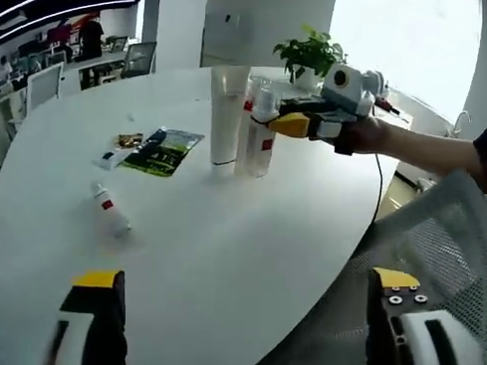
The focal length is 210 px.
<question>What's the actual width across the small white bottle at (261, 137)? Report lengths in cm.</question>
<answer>approximately 3.1 cm</answer>
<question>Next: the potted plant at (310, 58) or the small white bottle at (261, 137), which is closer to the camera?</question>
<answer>the small white bottle</answer>
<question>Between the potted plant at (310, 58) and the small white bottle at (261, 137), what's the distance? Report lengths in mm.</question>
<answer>approximately 887 mm</answer>
